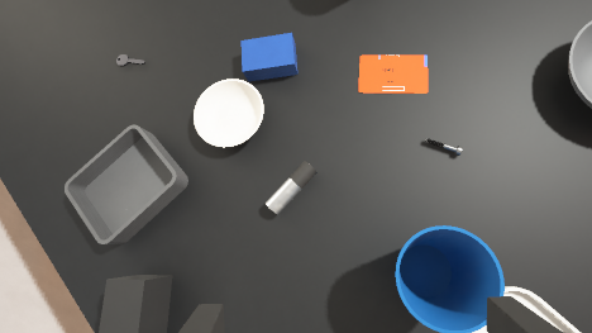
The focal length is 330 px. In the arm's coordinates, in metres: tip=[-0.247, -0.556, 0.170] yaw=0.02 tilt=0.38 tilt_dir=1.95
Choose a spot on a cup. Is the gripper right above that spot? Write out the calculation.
Cup: at (448, 279)
Spot straight below the gripper: (351, 268)
Error right in the picture ≈ 0.102 m
Error up in the picture ≈ -0.012 m
Picture right, in the arm's axes = (cos(yaw), sin(yaw)) = (cos(0.02), sin(0.02)) = (1.000, 0.020)
Picture up, in the arm's axes = (-sin(yaw), cos(yaw)) = (-0.020, 1.000)
Move = error right × picture right + error up × picture up = 0.102 × (1.000, 0.020) + (-0.012) × (-0.020, 1.000) = (0.102, -0.010) m
New position = tip + move = (-0.247, -0.556) + (0.102, -0.010) = (-0.145, -0.566) m
Length of the move = √(0.102² + (-0.010)²) = 0.102 m
Lined up (within 0.02 m)? 0.102 ≥ 0.02, so no
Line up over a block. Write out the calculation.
Block: at (133, 317)
Spot straight below the gripper: (351, 268)
Error right in the picture ≈ -0.225 m
Error up in the picture ≈ -0.041 m
Picture right, in the arm's axes = (cos(yaw), sin(yaw)) = (cos(0.02), sin(0.02)) = (1.000, 0.020)
Picture up, in the arm's axes = (-sin(yaw), cos(yaw)) = (-0.020, 1.000)
Move = error right × picture right + error up × picture up = -0.225 × (1.000, 0.020) + (-0.041) × (-0.020, 1.000) = (-0.224, -0.045) m
New position = tip + move = (-0.247, -0.556) + (-0.224, -0.045) = (-0.471, -0.601) m
Length of the move = √((-0.224)² + (-0.045)²) = 0.228 m
Lined up before moving (within 0.02 m)? 0.228 ≥ 0.02, so no
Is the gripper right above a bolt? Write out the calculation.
Bolt: at (448, 147)
Spot straight below the gripper: (351, 268)
Error right in the picture ≈ 0.121 m
Error up in the picture ≈ 0.133 m
Picture right, in the arm's axes = (cos(yaw), sin(yaw)) = (cos(0.02), sin(0.02)) = (1.000, 0.020)
Picture up, in the arm's axes = (-sin(yaw), cos(yaw)) = (-0.020, 1.000)
Move = error right × picture right + error up × picture up = 0.121 × (1.000, 0.020) + 0.133 × (-0.020, 1.000) = (0.118, 0.135) m
New position = tip + move = (-0.247, -0.556) + (0.118, 0.135) = (-0.129, -0.421) m
Length of the move = √(0.118² + 0.135²) = 0.179 m
Lined up (within 0.02 m)? 0.179 ≥ 0.02, so no
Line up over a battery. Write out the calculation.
Battery: at (291, 188)
Spot straight below the gripper: (351, 268)
Error right in the picture ≈ -0.064 m
Error up in the picture ≈ 0.092 m
Picture right, in the arm's axes = (cos(yaw), sin(yaw)) = (cos(0.02), sin(0.02)) = (1.000, 0.020)
Picture up, in the arm's axes = (-sin(yaw), cos(yaw)) = (-0.020, 1.000)
Move = error right × picture right + error up × picture up = -0.064 × (1.000, 0.020) + 0.092 × (-0.020, 1.000) = (-0.066, 0.091) m
New position = tip + move = (-0.247, -0.556) + (-0.066, 0.091) = (-0.313, -0.465) m
Length of the move = √((-0.066)² + 0.091²) = 0.112 m
Lined up before moving (within 0.02 m)? 0.112 ≥ 0.02, so no
